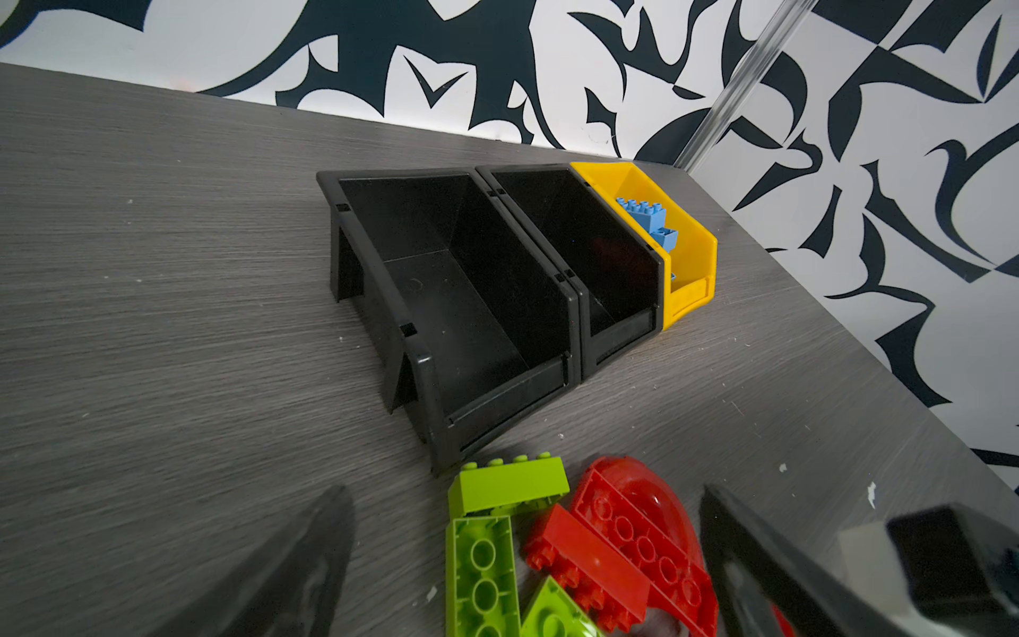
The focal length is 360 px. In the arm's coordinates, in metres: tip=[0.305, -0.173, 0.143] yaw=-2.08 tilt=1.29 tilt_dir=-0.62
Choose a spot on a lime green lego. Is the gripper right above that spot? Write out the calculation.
Lime green lego: pixel (483, 607)
Going straight down, the gripper lands at: (428, 600)
Gap right in the image ≈ 0.024 m
Gap up in the image ≈ -0.004 m
Image right, in the arm's axes = (cos(yaw), sin(yaw)) = (cos(-2.08), sin(-2.08)) = (-0.487, -0.873)
Image up, in the arm's axes = (-sin(yaw), cos(yaw)) = (0.873, -0.487)
Move = gap right · image right + gap up · image up = 0.024 · (-0.487, -0.873) + (-0.004) · (0.873, -0.487) = (-0.015, -0.019) m
New position = tip + move = (0.305, -0.173) + (-0.015, -0.019) = (0.290, -0.192) m
Distance to move = √((-0.015)² + (-0.019)²) = 0.024 m
Lined up (within 0.02 m)? 0.024 ≥ 0.02, so no
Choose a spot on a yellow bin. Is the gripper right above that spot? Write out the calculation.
Yellow bin: pixel (617, 180)
Going straight down, the gripper lands at: (428, 600)
Gap right in the image ≈ 0.152 m
Gap up in the image ≈ 0.387 m
Image right, in the arm's axes = (cos(yaw), sin(yaw)) = (cos(-2.08), sin(-2.08)) = (-0.487, -0.873)
Image up, in the arm's axes = (-sin(yaw), cos(yaw)) = (0.873, -0.487)
Move = gap right · image right + gap up · image up = 0.152 · (-0.487, -0.873) + 0.387 · (0.873, -0.487) = (0.264, -0.321) m
New position = tip + move = (0.305, -0.173) + (0.264, -0.321) = (0.569, -0.494) m
Distance to move = √(0.264² + (-0.321)²) = 0.416 m
Lined up (within 0.02 m)? 0.416 ≥ 0.02, so no
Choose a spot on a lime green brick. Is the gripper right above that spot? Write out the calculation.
Lime green brick: pixel (557, 613)
Going straight down, the gripper lands at: (428, 600)
Gap right in the image ≈ 0.064 m
Gap up in the image ≈ -0.004 m
Image right, in the arm's axes = (cos(yaw), sin(yaw)) = (cos(-2.08), sin(-2.08)) = (-0.487, -0.873)
Image up, in the arm's axes = (-sin(yaw), cos(yaw)) = (0.873, -0.487)
Move = gap right · image right + gap up · image up = 0.064 · (-0.487, -0.873) + (-0.004) · (0.873, -0.487) = (-0.035, -0.054) m
New position = tip + move = (0.305, -0.173) + (-0.035, -0.054) = (0.270, -0.227) m
Distance to move = √((-0.035)² + (-0.054)²) = 0.064 m
Lined up (within 0.02 m)? 0.064 ≥ 0.02, so no
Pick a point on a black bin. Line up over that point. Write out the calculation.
Black bin: pixel (468, 308)
Going straight down, the gripper lands at: (428, 600)
Gap right in the image ≈ 0.000 m
Gap up in the image ≈ 0.185 m
Image right, in the arm's axes = (cos(yaw), sin(yaw)) = (cos(-2.08), sin(-2.08)) = (-0.487, -0.873)
Image up, in the arm's axes = (-sin(yaw), cos(yaw)) = (0.873, -0.487)
Move = gap right · image right + gap up · image up = 0.000 · (-0.487, -0.873) + 0.185 · (0.873, -0.487) = (0.162, -0.090) m
New position = tip + move = (0.305, -0.173) + (0.162, -0.090) = (0.467, -0.263) m
Distance to move = √(0.162² + (-0.090)²) = 0.185 m
Already lined up (within 0.02 m)? 0.185 ≥ 0.02, so no
